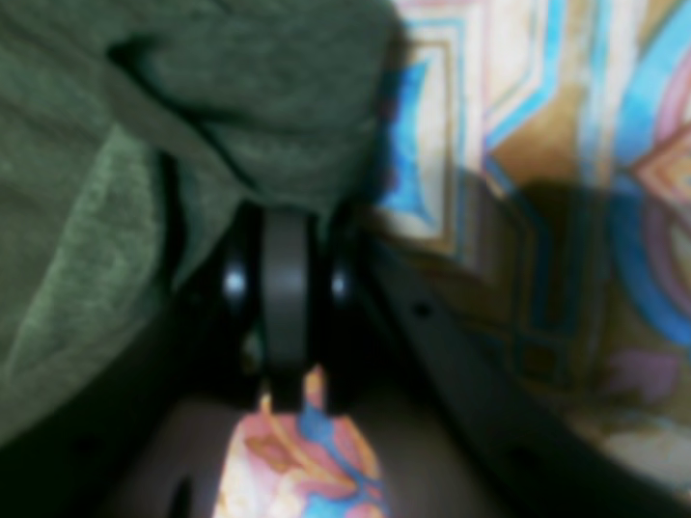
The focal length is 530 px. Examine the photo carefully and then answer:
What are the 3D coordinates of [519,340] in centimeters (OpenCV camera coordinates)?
(3.4, 1.6, 10.8)

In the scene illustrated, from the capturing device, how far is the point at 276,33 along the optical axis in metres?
0.095

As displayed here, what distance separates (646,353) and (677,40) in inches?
2.06

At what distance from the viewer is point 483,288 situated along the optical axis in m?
0.108

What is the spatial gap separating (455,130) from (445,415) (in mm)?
55

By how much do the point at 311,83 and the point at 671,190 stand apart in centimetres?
6.2

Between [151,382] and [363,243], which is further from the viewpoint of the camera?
[363,243]

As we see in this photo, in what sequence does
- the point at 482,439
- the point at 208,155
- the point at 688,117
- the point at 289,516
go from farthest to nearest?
1. the point at 289,516
2. the point at 208,155
3. the point at 688,117
4. the point at 482,439

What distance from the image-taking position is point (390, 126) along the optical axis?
0.329 feet

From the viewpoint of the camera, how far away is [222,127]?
10.7 centimetres

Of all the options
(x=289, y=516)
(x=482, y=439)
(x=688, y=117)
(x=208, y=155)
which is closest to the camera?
(x=482, y=439)

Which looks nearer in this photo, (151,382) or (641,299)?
(151,382)

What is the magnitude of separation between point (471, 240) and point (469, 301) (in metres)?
0.013

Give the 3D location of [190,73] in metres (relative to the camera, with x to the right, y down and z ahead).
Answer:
(-0.031, -0.037, 0.104)

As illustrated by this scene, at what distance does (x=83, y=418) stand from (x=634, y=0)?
0.095 m

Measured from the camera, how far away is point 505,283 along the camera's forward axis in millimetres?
105

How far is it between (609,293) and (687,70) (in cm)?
3.8

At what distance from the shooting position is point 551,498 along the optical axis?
54mm

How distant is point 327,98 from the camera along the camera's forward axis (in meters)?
0.096

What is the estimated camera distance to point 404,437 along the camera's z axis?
7.8 centimetres

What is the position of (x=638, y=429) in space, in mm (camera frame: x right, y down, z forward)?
(55, 32, 105)

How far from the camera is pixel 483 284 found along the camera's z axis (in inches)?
4.23

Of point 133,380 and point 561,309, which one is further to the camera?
point 561,309
